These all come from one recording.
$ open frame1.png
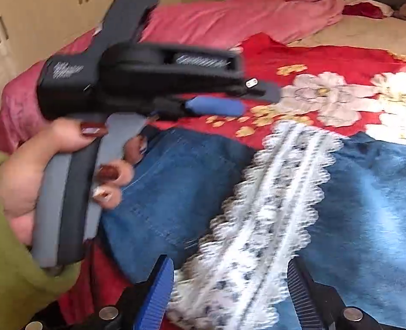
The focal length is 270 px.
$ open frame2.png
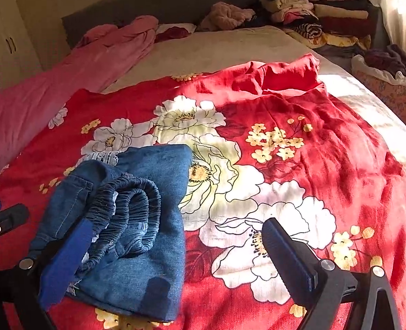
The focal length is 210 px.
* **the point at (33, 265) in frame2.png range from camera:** 5.6 cm
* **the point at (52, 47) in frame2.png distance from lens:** 187.6 cm
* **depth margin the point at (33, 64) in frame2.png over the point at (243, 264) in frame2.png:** 172.5 cm
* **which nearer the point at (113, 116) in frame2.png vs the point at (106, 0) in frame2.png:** the point at (113, 116) in frame2.png
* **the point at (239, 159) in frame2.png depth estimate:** 30.4 cm
